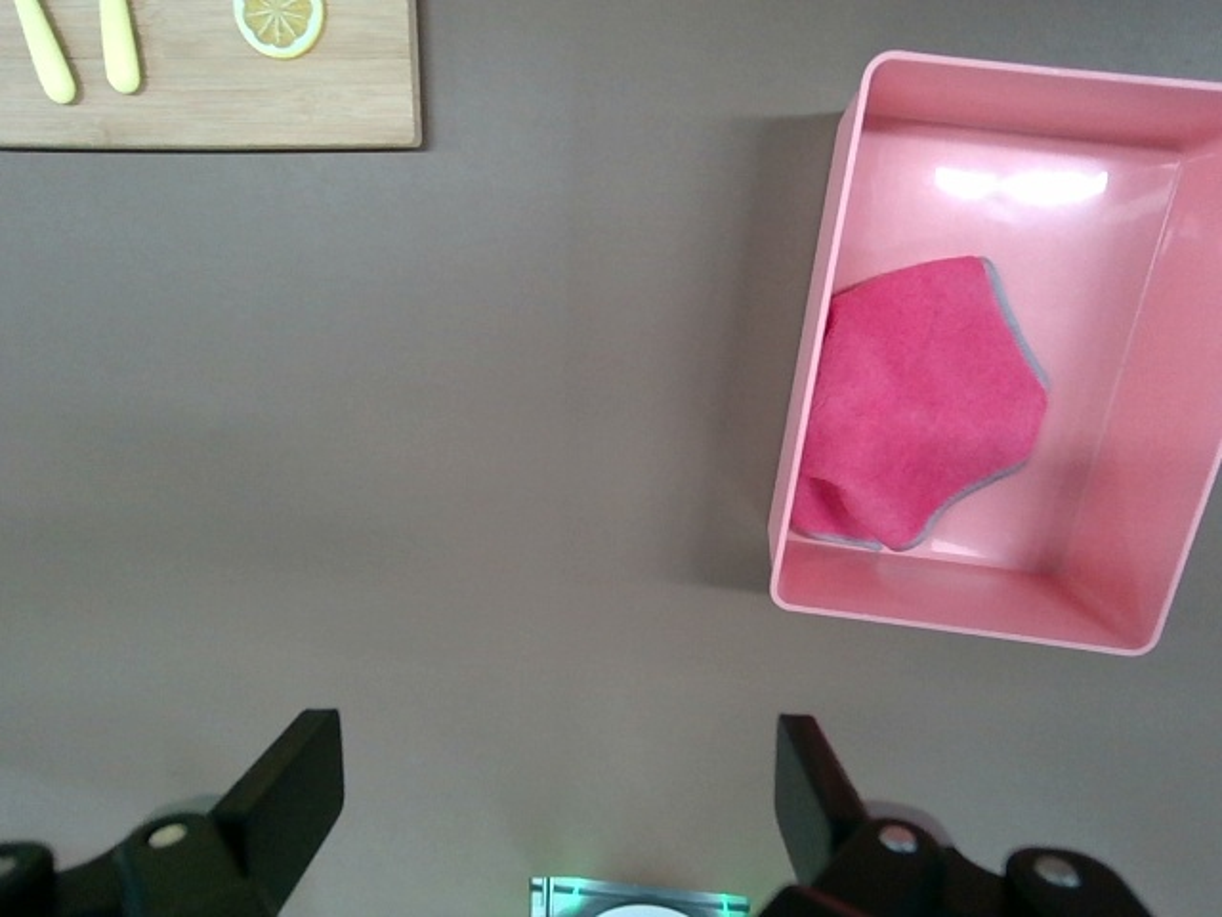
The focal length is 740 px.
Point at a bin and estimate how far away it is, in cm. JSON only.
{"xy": [1127, 383], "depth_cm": 50.0}
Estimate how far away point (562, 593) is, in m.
0.584
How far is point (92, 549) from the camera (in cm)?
60.9
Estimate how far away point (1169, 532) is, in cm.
45.0
